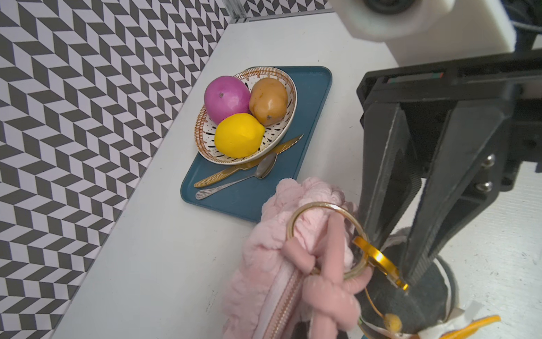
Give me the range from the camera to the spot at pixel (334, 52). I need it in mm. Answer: 461 millimeters or so.
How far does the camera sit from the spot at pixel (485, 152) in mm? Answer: The camera is 85 millimeters from the spot at pixel (485, 152).
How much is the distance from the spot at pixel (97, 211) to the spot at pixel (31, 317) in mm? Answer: 186 millimeters or so.
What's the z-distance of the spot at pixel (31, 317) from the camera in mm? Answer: 430 millimeters, roughly.
